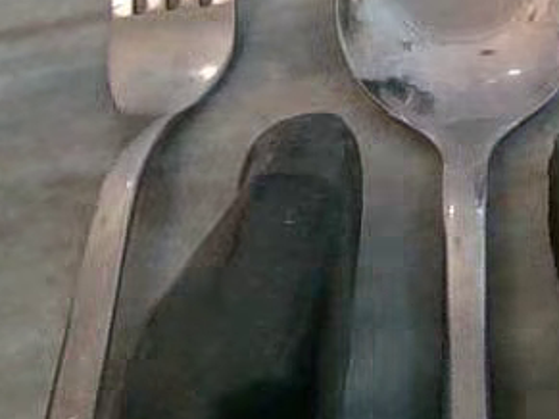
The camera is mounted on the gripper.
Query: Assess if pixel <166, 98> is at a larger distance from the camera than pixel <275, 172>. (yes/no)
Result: Yes.
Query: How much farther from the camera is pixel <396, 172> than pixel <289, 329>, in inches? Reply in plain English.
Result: Roughly 1.7 inches farther from the camera.
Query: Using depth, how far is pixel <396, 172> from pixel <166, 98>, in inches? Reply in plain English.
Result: Close to 1.5 inches.
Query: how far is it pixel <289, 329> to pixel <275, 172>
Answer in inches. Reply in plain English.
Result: That's roughly 1.2 inches.
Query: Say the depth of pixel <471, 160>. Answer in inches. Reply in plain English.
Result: Around 4.2 inches.
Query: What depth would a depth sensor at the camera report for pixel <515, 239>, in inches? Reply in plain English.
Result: I'd estimate 3.8 inches.
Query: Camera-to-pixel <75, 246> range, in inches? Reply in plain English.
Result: Close to 4.5 inches.
